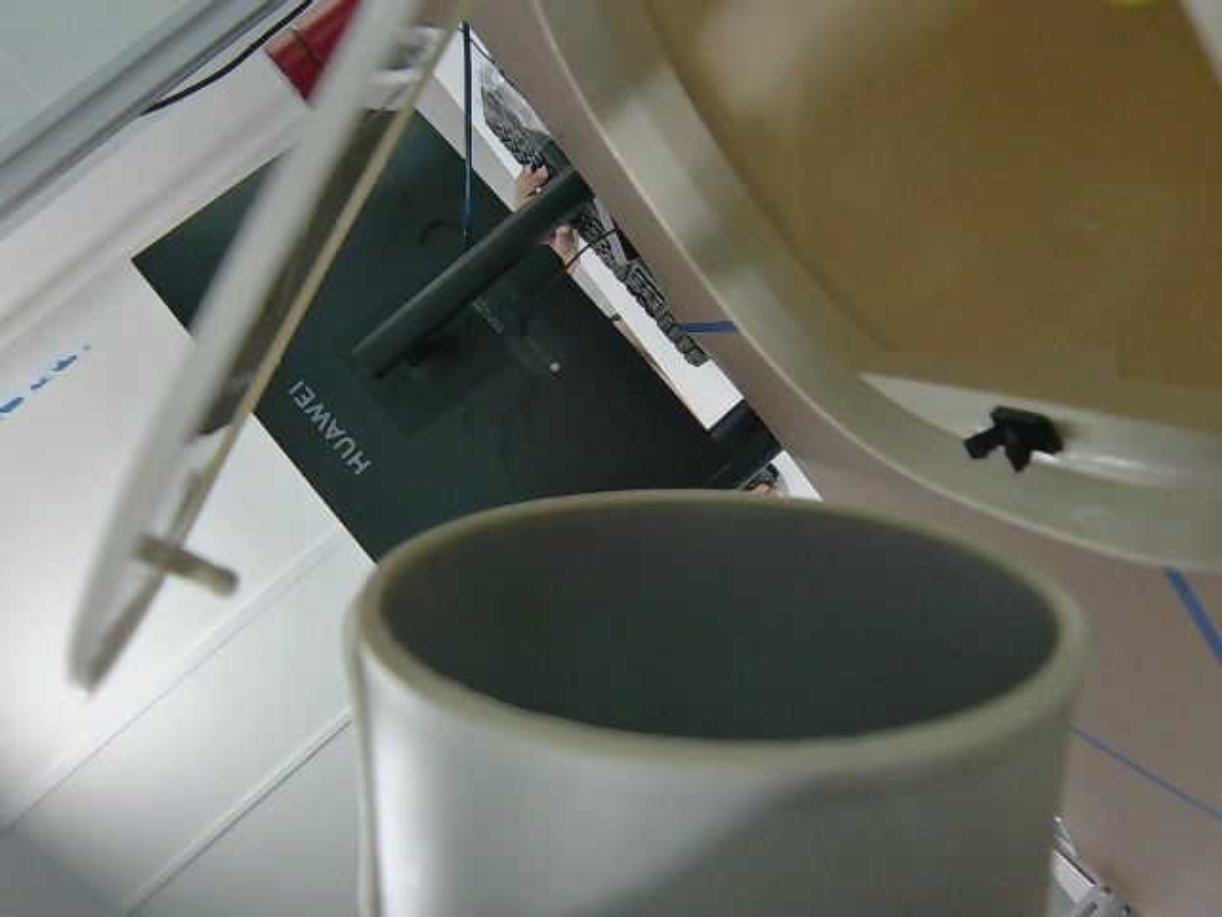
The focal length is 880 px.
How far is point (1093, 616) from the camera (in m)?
0.507
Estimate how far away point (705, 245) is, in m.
0.180
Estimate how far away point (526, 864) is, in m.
0.082
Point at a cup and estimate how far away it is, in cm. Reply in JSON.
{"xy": [659, 702], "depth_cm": 14.6}
